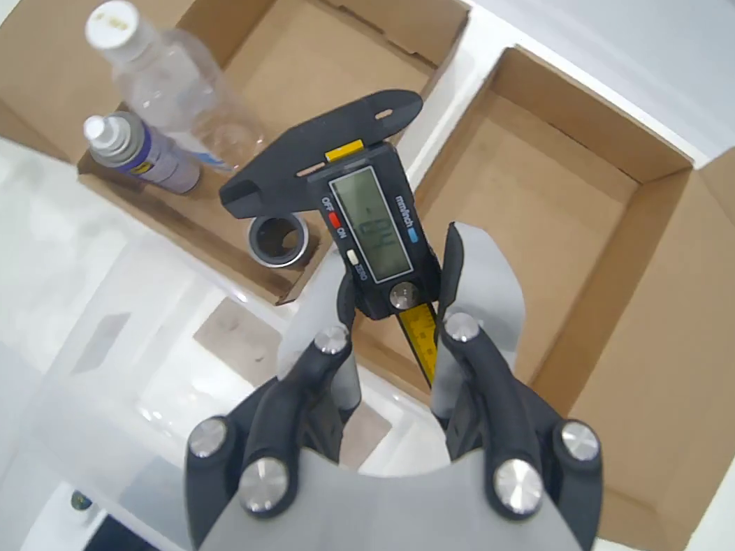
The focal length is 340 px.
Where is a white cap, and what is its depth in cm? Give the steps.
Location: (117, 31)
Edge pixels: (96, 8), (139, 54)
Apparent size = √((139 - 96)² + (54 - 8)²) = 63 px
Physical size ≈ 3.2 cm
Distance from the camera = focal length · physical size / apparent size = 340 · 3.2 / 63 = 17.3 cm
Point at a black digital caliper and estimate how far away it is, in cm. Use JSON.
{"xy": [335, 165], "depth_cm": 10.5}
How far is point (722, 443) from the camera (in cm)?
35.4
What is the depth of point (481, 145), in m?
0.358
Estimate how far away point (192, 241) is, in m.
0.282
